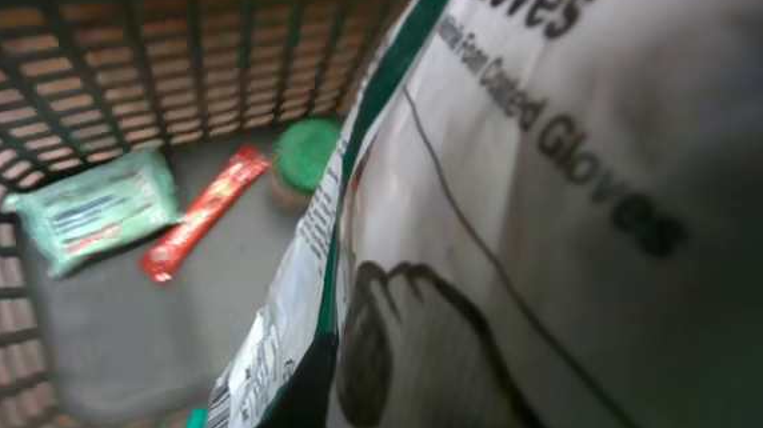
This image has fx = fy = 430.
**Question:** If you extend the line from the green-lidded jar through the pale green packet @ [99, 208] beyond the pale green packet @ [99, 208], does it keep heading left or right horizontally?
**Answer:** left

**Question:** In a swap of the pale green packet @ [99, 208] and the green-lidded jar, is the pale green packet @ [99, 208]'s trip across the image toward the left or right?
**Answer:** right

